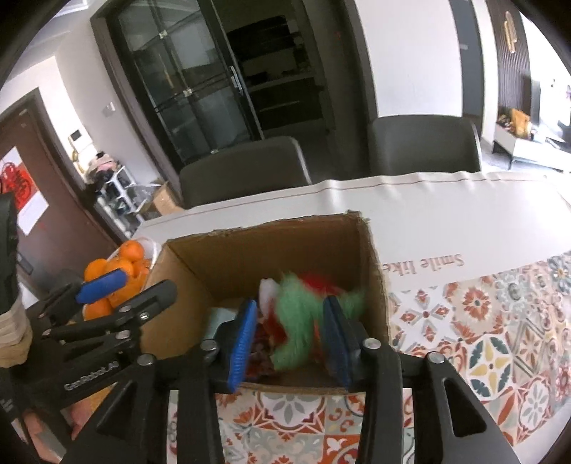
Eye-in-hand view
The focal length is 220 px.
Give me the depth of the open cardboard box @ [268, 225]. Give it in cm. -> 21.4 centimeters
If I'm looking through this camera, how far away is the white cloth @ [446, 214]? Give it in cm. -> 34.3 centimeters
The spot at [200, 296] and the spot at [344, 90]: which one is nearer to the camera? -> the spot at [200, 296]
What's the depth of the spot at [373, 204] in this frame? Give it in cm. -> 41.3 centimeters
